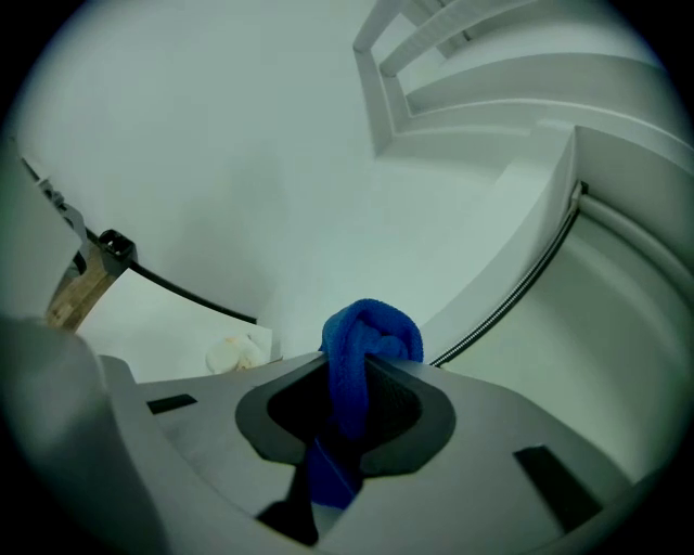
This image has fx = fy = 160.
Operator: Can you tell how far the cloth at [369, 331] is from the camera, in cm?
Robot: 10.3 centimeters
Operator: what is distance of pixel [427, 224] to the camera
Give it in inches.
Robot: 14.0 inches
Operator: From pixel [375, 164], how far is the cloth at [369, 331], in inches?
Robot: 36.2 inches
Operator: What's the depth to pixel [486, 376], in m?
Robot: 0.268 meters
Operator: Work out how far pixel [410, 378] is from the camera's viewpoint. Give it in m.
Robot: 0.069 meters
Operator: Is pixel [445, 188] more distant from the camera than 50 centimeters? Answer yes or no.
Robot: no
